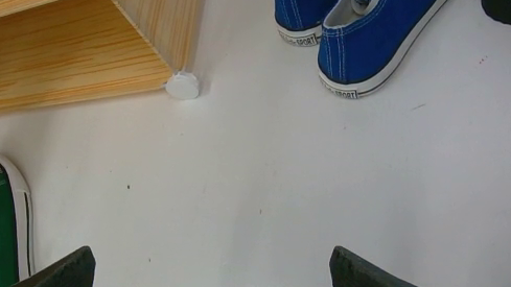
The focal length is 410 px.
1. To find the blue sneaker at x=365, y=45 in the image after spotting the white round corner connector, should I look left or right?
Options: right | left
right
2. Measuring x from the photo's centre, increasing to the left, is the blue sneaker's horizontal error positive or negative?
Options: positive | negative
negative
